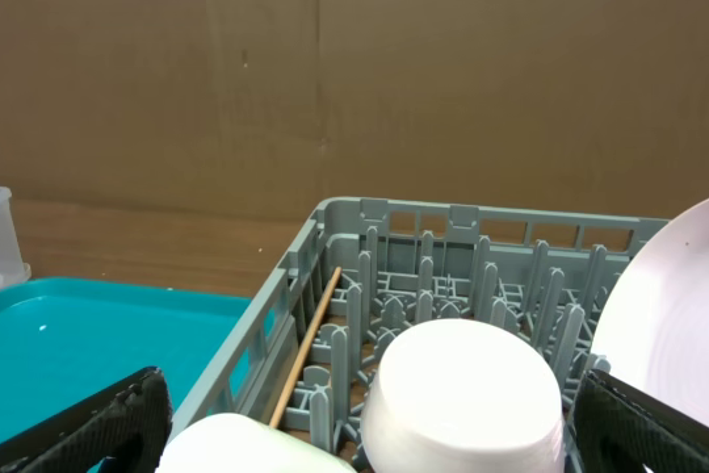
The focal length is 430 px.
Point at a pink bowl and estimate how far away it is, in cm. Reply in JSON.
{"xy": [466, 396], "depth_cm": 21.7}
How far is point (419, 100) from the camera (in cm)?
55.3
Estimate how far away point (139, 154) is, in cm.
64.6
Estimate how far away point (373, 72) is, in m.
0.547
